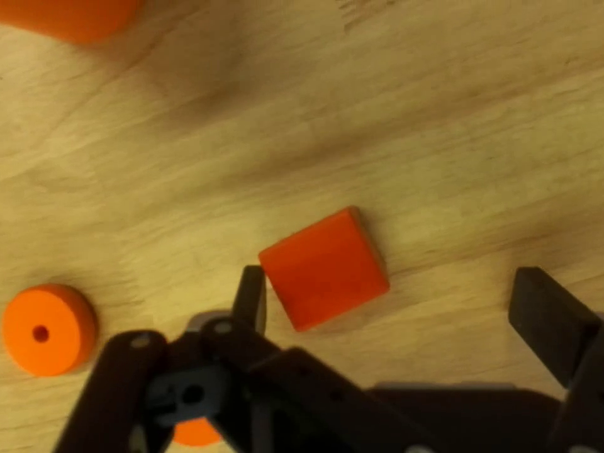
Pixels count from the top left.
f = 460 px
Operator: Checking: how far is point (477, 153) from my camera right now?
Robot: 16.0 cm
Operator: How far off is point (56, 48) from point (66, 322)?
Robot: 10.7 cm
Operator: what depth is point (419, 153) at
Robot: 16.3 cm
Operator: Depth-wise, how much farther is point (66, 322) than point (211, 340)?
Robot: 6.9 cm
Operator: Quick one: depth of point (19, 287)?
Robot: 19.2 cm
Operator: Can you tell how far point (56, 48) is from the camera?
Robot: 18.0 cm
